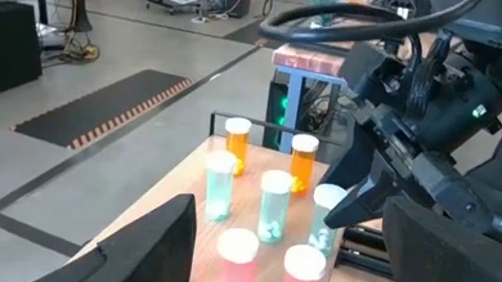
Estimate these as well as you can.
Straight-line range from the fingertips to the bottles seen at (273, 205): 26 cm.
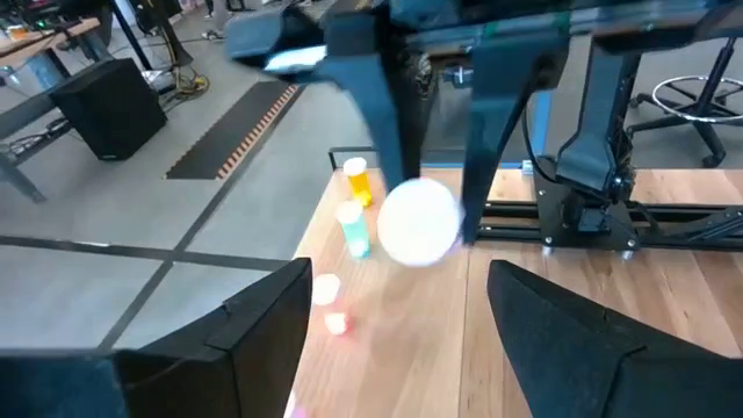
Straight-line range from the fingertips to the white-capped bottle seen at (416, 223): 3 cm.
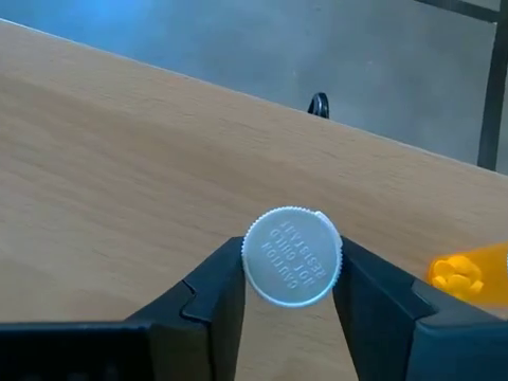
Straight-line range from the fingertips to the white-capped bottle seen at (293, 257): 2 cm.
